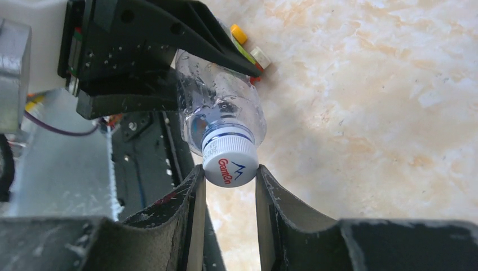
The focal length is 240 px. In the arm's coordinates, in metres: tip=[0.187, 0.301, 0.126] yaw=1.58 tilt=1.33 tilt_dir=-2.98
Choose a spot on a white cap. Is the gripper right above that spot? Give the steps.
White cap: pixel (230, 164)
Going straight down, the gripper lands at: (232, 170)
Offset right in the picture ≈ 0.009 m
Offset up in the picture ≈ -0.001 m
Picture right, in the arm's axes = (cos(yaw), sin(yaw)) = (cos(1.58), sin(1.58)) = (-0.009, 1.000)
Picture up, in the arm's axes = (-sin(yaw), cos(yaw)) = (-1.000, -0.009)
Move = offset right * picture right + offset up * picture up = 0.009 * (-0.009, 1.000) + (-0.001) * (-1.000, -0.009) = (0.001, 0.009) m
Goal = tip + move = (0.187, 0.301) + (0.001, 0.009) = (0.188, 0.310) m
Length of the move = sqrt(0.001^2 + 0.009^2) = 0.009 m
Lined up (within 0.02 m)? 0.009 < 0.02, so yes
